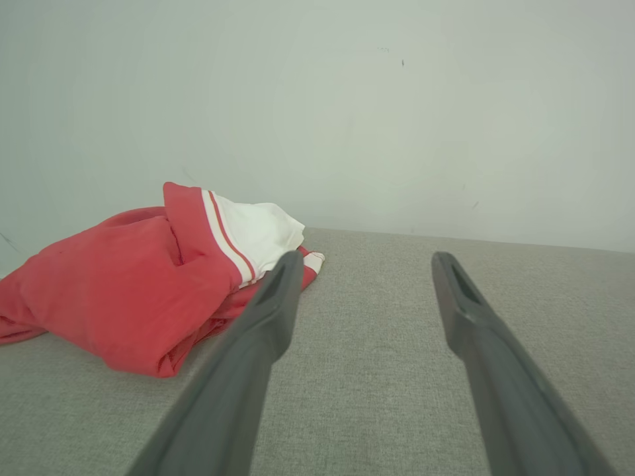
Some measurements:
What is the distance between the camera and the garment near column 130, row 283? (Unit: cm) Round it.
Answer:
about 25 cm
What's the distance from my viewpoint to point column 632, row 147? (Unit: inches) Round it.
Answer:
about 22 in
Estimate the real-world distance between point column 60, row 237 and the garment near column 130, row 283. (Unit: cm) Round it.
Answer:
about 71 cm
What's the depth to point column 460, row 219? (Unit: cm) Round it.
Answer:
about 65 cm
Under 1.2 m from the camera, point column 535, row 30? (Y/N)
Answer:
Y
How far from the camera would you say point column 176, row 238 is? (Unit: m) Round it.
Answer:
about 0.33 m
